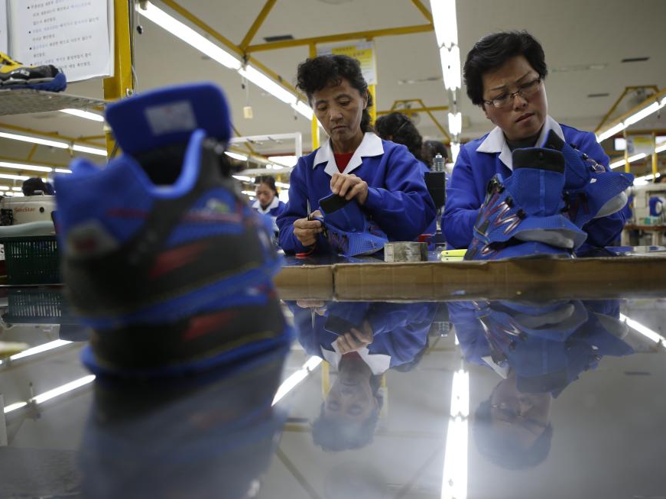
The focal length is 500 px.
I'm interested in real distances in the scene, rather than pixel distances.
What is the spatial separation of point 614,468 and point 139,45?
7.54 metres

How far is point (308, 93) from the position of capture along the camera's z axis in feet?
6.34

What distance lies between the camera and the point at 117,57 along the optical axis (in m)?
1.77

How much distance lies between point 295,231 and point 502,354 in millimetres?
1300

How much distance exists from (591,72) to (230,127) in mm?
9616

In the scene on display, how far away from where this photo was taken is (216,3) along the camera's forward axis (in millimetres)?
5550

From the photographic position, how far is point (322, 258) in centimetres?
164

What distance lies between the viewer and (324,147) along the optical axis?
2019 millimetres

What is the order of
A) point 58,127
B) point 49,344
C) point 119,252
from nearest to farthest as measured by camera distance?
1. point 119,252
2. point 49,344
3. point 58,127

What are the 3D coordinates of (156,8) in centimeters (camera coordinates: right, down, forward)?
(-126, -173, 360)

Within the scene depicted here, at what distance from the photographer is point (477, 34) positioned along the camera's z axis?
6863mm

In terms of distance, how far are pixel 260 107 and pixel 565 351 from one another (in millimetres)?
10131

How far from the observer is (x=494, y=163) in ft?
5.09

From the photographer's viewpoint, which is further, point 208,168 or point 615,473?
point 208,168

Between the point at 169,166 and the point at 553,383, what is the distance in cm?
40

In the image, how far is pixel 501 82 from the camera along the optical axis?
137 centimetres

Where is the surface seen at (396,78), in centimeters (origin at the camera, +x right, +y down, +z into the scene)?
(111, -299, 870)

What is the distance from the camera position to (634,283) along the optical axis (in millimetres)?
987

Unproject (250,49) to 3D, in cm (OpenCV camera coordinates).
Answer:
(-84, -203, 508)

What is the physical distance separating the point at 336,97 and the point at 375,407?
161cm

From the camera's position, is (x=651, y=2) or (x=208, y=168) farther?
(x=651, y=2)

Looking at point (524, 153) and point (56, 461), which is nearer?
point (56, 461)

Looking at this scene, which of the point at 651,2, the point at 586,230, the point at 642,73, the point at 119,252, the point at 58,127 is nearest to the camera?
the point at 119,252
